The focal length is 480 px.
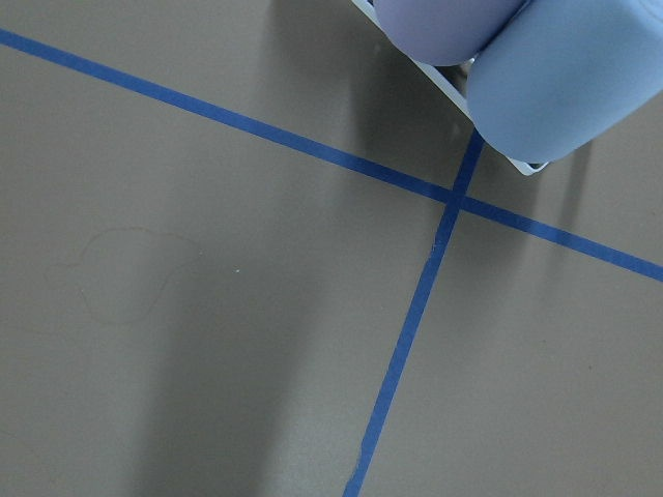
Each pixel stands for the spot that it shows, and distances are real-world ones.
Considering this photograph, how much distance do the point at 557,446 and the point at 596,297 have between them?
107 mm

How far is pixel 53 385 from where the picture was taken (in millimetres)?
327

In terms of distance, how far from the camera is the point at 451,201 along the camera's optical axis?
33.3 centimetres

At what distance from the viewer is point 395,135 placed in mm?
333

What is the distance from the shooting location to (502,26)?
24.2 centimetres

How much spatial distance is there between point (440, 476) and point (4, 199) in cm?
35.6

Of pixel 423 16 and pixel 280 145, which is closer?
pixel 423 16

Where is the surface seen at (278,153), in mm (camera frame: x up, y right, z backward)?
(65, -37, -332)

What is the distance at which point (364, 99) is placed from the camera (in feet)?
1.094

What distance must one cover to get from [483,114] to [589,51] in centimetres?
6.7

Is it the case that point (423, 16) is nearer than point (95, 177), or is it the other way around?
point (423, 16)

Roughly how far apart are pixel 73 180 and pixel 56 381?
13.9 centimetres

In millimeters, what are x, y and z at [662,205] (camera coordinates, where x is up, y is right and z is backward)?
(29, 233, -335)

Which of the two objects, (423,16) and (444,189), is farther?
(444,189)

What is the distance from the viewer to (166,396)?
327 millimetres

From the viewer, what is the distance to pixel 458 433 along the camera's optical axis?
0.329 metres

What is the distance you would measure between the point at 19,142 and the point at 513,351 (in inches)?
14.64

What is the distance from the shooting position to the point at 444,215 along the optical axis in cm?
33.3

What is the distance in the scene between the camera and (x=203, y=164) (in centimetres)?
33.1

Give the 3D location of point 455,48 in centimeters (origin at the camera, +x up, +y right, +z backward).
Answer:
(10.7, 6.7, -25.7)

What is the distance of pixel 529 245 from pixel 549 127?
11.7 centimetres
